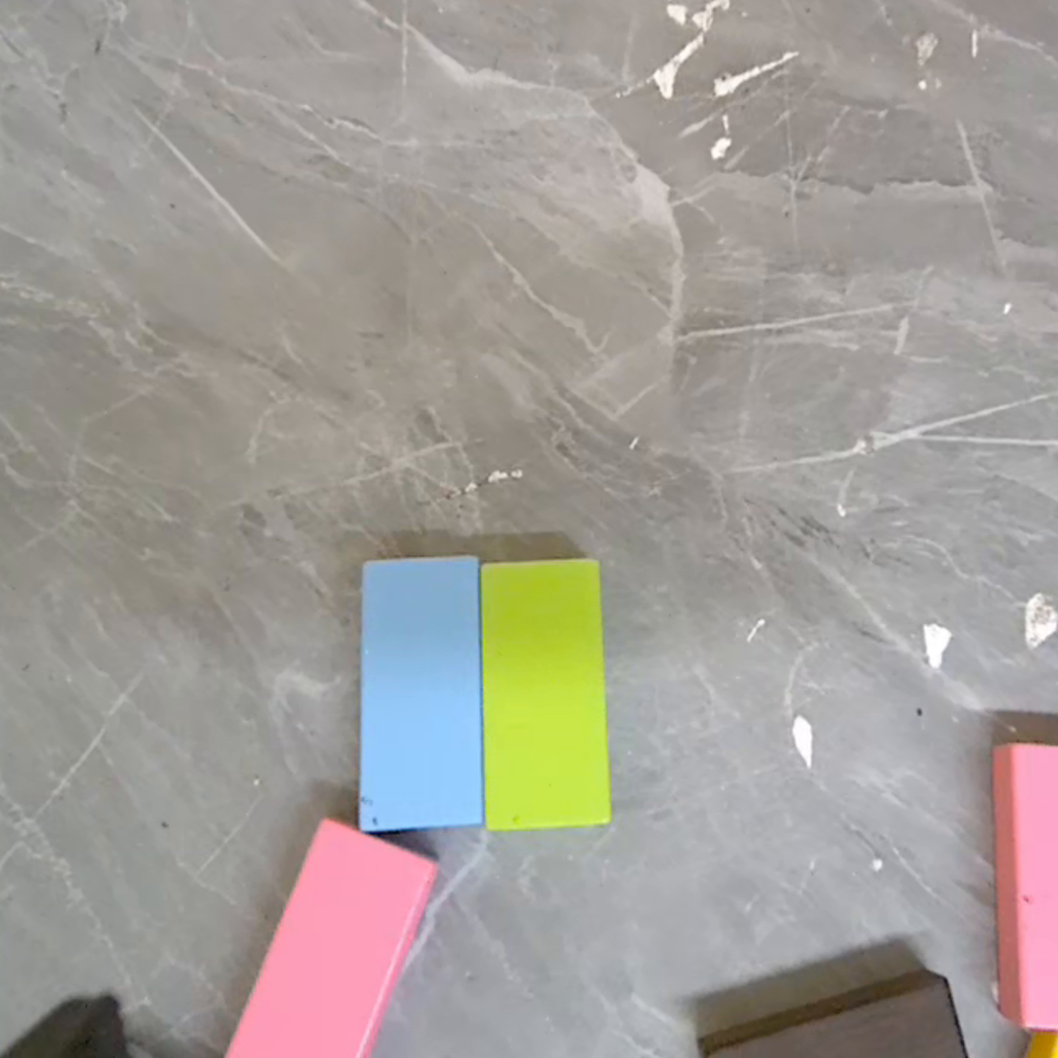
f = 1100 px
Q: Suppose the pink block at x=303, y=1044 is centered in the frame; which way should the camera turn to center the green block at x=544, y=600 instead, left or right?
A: right
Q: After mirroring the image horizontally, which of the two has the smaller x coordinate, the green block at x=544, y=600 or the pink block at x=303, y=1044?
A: the green block
